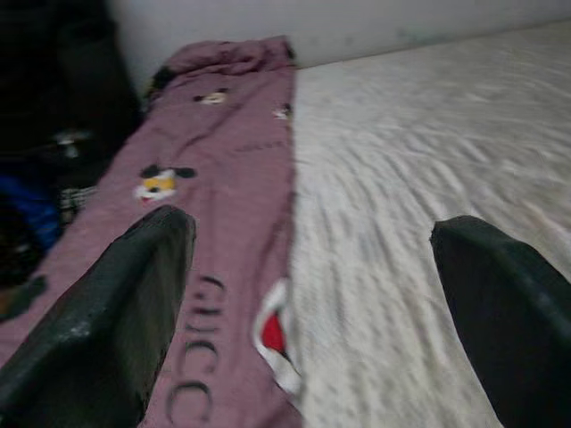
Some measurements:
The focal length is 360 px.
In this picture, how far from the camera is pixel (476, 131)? 69.1 cm
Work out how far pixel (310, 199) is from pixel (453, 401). 36.3 cm
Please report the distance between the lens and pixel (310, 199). 60.7 cm
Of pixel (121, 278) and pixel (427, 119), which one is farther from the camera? pixel (427, 119)
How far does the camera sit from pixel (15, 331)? 44.2 cm
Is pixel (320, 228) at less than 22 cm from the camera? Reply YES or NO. NO
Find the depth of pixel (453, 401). 31.0 cm
